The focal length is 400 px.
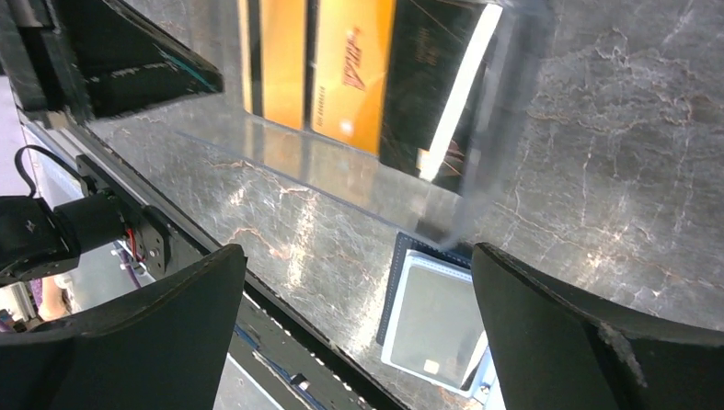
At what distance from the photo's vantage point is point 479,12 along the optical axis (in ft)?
0.592

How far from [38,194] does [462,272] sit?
0.797 metres

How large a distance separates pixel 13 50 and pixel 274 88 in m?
0.133

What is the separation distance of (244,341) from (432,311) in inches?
10.69

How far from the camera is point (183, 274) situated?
4.31 inches

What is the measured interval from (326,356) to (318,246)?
11.5 cm

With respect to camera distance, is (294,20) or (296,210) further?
(296,210)

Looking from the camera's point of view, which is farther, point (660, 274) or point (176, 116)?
point (176, 116)

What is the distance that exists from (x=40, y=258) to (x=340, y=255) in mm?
334

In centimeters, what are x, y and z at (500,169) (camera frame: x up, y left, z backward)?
(1.8, -7.0, -20.0)

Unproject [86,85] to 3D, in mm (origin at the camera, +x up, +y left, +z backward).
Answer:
(64, 146, -208)

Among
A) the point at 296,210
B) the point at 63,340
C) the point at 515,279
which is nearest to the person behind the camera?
the point at 63,340

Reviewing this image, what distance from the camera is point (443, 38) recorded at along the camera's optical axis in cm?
19.4

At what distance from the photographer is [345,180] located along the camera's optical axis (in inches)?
10.47

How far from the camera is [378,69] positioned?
0.220 m

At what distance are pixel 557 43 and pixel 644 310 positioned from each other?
12.8cm

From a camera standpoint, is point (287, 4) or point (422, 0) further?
point (287, 4)

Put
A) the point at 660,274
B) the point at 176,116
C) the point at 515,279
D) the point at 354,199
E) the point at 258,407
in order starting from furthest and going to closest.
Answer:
1. the point at 258,407
2. the point at 176,116
3. the point at 354,199
4. the point at 660,274
5. the point at 515,279

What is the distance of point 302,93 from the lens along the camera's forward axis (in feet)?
0.838

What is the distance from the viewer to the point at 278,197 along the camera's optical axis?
0.314 m

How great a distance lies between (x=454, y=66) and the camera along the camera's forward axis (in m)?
0.196

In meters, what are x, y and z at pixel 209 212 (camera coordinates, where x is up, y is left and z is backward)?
(-0.008, 0.149, -0.388)

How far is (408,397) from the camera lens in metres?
0.306
